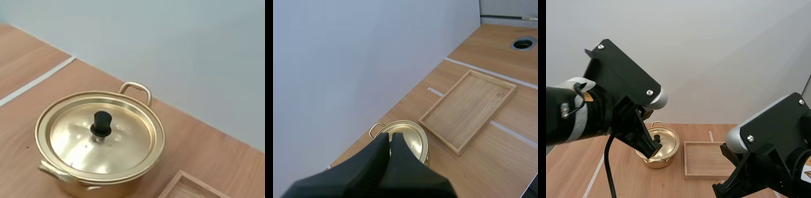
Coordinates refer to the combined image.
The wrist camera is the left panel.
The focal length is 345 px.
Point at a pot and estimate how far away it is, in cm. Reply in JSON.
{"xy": [98, 153], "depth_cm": 42.7}
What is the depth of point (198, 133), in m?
0.593
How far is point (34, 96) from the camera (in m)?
0.593
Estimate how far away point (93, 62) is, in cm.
67.5
